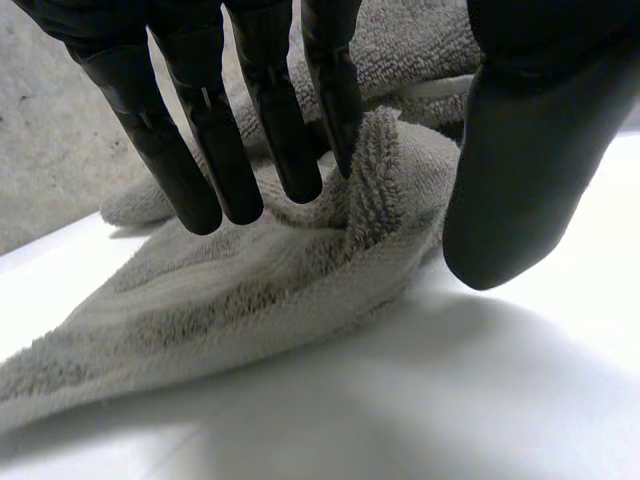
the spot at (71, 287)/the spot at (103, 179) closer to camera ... The spot at (71, 287).
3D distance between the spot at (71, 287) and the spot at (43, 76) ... 33.5cm.
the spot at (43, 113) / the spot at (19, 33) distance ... 9.7cm.
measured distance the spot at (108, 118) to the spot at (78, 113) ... 3.8cm.
